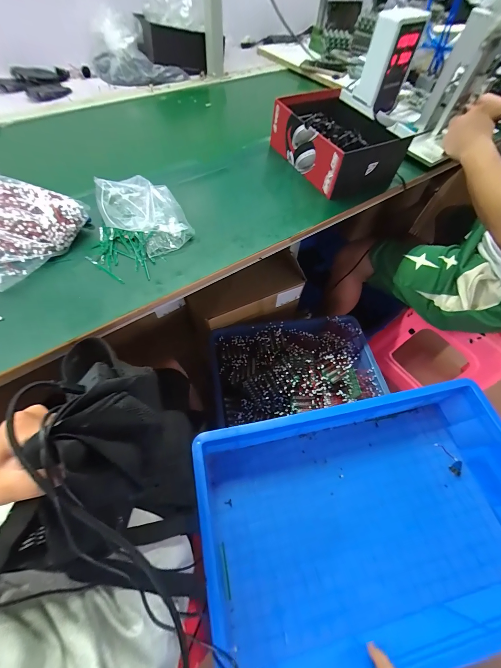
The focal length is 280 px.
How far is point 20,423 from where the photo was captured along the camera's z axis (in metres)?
0.242

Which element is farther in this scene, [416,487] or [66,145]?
[66,145]

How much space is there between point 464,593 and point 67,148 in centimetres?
153.8

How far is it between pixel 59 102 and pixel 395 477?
129.4 centimetres

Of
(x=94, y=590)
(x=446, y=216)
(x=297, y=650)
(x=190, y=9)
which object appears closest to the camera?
(x=94, y=590)

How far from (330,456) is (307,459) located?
0.189 feet

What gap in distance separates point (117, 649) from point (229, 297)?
66.2cm

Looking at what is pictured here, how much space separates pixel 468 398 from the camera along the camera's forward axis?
2.114ft

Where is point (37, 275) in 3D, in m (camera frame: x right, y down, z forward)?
(-0.325, -0.089, 0.420)

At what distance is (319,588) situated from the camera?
53.2 cm

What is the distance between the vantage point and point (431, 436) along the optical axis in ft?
2.307

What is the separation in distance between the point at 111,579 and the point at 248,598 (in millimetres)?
330

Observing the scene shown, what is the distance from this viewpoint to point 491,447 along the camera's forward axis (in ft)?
2.045

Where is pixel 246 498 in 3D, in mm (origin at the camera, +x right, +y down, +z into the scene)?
(-8, 360, 603)

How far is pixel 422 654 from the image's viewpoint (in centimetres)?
41.1

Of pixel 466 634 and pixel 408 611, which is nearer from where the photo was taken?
pixel 466 634

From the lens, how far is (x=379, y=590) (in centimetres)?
53.9

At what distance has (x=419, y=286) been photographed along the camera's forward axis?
0.758m

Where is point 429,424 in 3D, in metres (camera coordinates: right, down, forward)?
(0.465, 0.236, 0.719)

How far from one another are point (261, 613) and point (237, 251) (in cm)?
65.6

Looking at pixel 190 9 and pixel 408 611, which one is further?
pixel 190 9

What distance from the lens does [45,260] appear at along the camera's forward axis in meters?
0.424

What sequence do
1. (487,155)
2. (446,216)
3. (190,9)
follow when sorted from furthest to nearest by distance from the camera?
1. (446,216)
2. (190,9)
3. (487,155)
